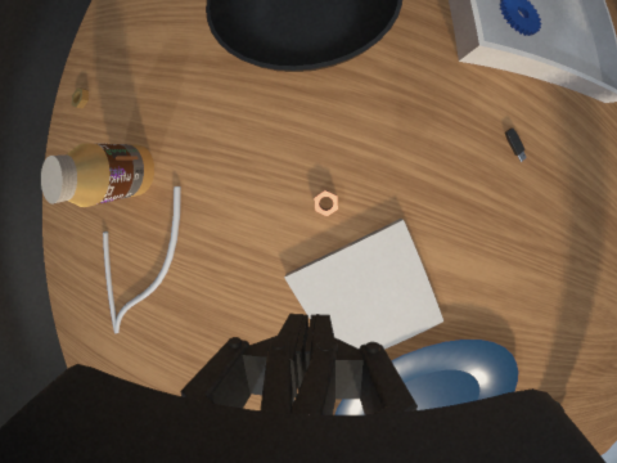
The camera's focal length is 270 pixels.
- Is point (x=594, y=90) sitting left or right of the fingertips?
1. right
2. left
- 1
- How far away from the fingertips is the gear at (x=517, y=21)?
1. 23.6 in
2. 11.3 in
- 2
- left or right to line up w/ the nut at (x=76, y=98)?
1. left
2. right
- 1
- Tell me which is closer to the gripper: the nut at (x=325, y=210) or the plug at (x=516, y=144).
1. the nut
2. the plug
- 1
